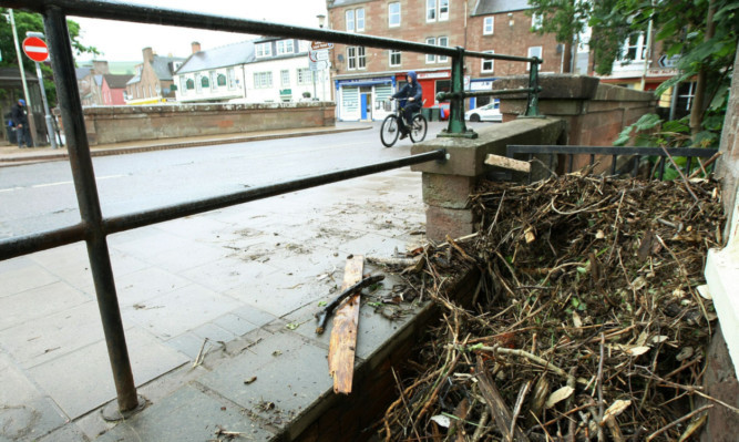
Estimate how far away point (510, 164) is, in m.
2.947
